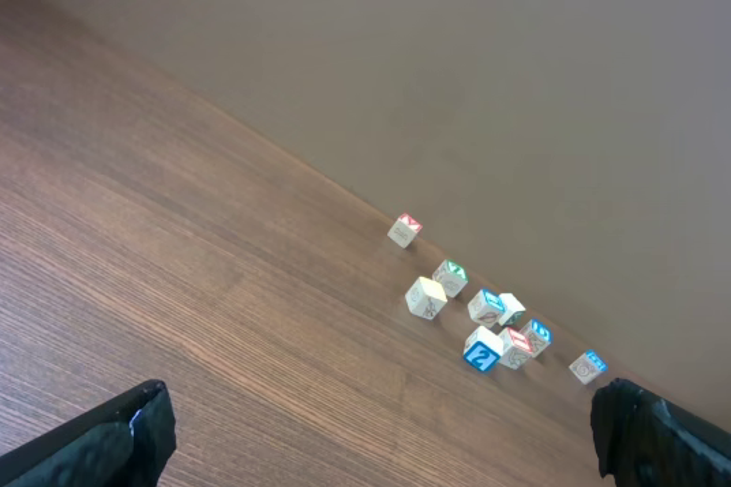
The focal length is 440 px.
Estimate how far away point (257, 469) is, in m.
0.249
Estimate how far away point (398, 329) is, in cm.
43.4
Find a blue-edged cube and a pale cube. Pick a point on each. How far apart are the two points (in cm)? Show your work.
Blue-edged cube: pixel (486, 348), depth ≈ 45.0 cm
Pale cube: pixel (424, 298), depth ≈ 46.4 cm
Offset across the image ≈ 7.9 cm
Depth offset = 46.4 - 45.0 = 1.4 cm
Total distance = sqrt(offset across the image^2 + depth offset^2) = sqrt(7.9^2 + 1.4^2) = 8.0 cm
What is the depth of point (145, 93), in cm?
51.3
